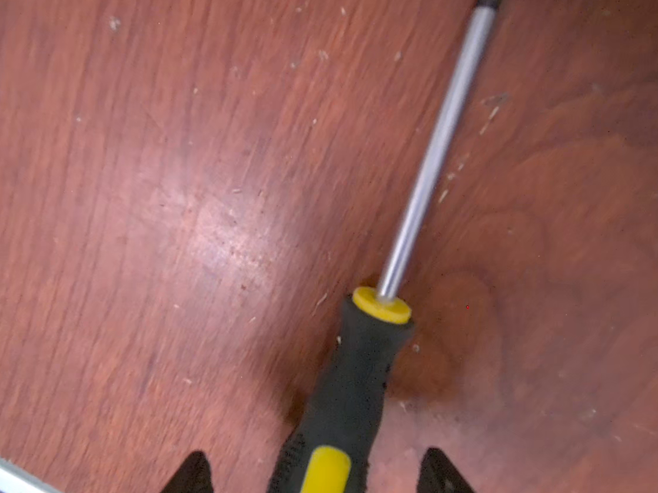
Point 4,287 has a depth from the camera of 115 mm.
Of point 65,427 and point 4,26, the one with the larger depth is point 65,427.
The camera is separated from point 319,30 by 89 mm.
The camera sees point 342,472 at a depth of 92 mm.
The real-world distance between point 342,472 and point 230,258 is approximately 56 mm.
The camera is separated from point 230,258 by 105 mm.
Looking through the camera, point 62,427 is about 126 mm away.
